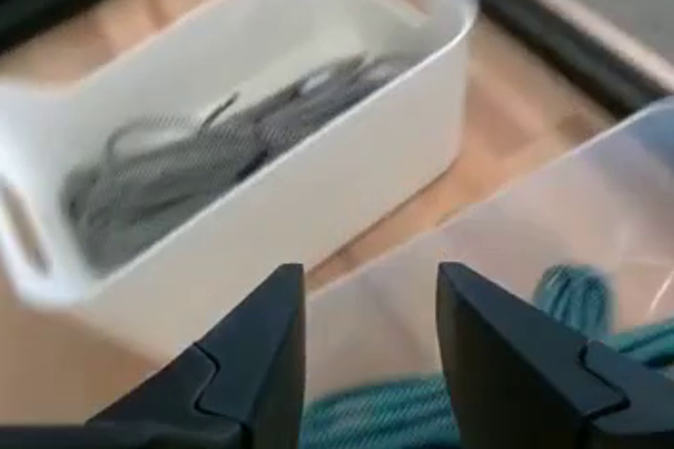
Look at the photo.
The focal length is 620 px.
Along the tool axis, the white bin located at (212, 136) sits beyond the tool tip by 17.3 cm.
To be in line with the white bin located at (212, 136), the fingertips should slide 6.1 cm to the left.
